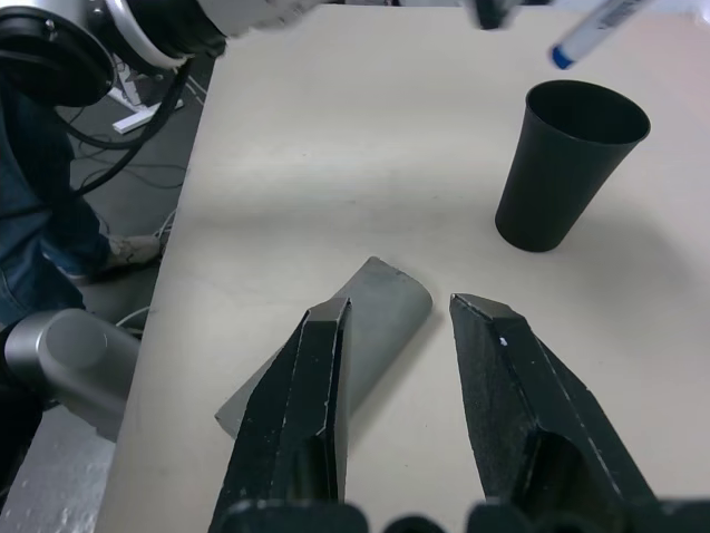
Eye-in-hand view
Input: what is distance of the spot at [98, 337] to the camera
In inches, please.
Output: Roughly 16 in
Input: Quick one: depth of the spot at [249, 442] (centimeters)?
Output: Roughly 6 cm
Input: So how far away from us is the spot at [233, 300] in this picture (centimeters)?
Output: Roughly 32 cm
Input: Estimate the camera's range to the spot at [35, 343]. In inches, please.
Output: Roughly 15 in
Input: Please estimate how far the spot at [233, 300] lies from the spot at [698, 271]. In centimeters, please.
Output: Roughly 36 cm
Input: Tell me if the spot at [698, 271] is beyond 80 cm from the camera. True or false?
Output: False
